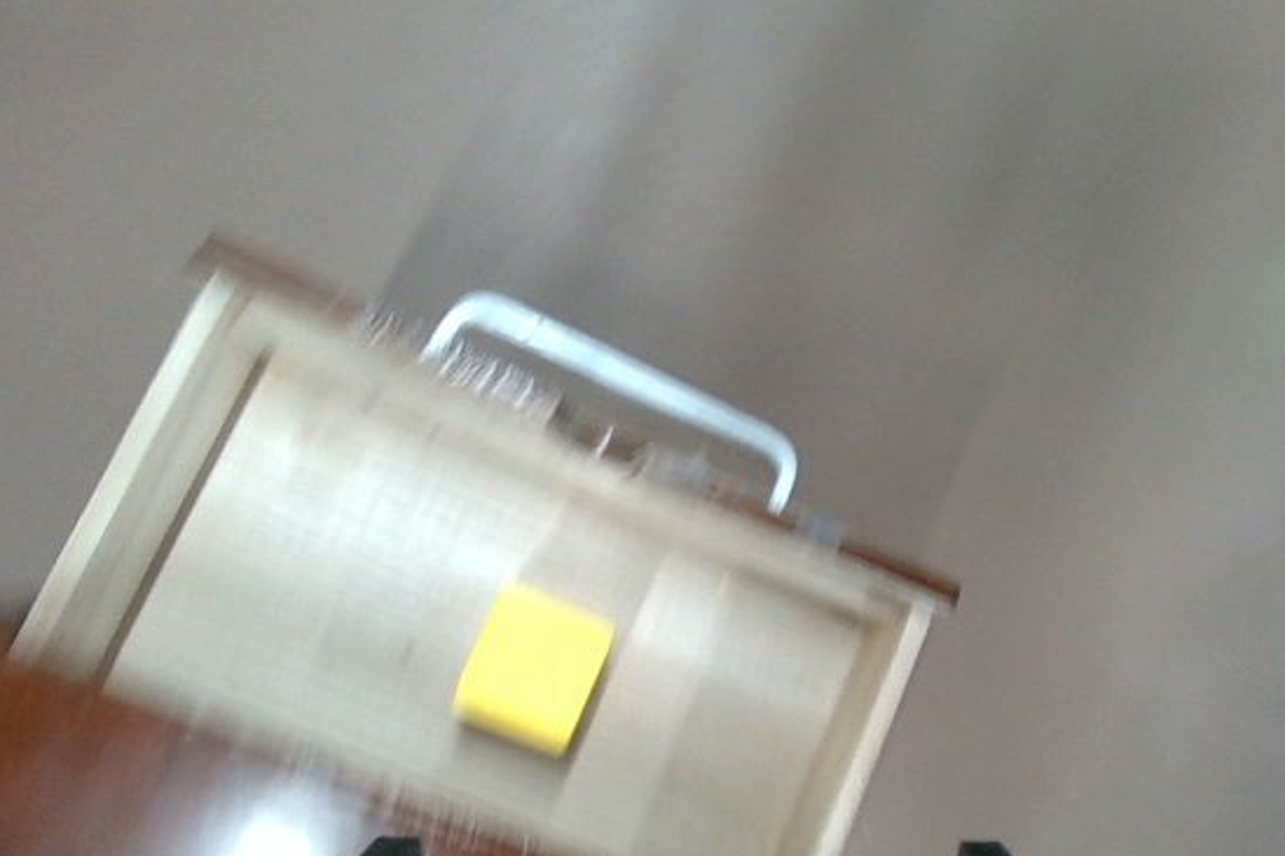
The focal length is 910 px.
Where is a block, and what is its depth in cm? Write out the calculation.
Position in the image: (534, 670)
Opposite edges: (476, 645), (591, 696)
Size in the image = √((591 - 476)² + (696 - 645)²) = 126 px
True size ≈ 5.4 cm
Depth = focal length · true size / size in the image = 910 · 5.4 / 126 = 39.0 cm
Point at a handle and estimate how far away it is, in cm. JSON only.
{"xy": [621, 387], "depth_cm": 53.9}
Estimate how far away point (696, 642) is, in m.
0.42
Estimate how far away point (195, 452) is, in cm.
37.2
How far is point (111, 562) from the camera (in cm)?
34.9
